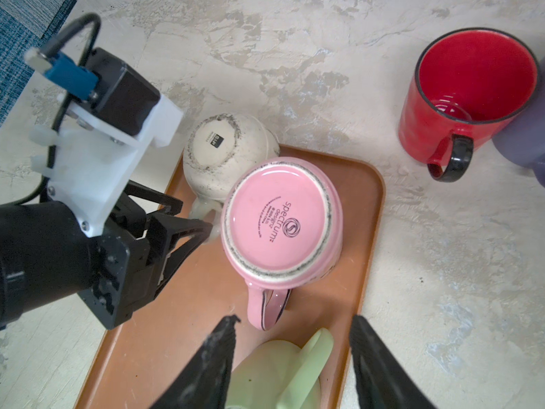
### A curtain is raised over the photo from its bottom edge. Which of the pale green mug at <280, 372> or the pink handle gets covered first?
the pale green mug

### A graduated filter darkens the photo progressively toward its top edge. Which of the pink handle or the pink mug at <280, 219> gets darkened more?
the pink mug

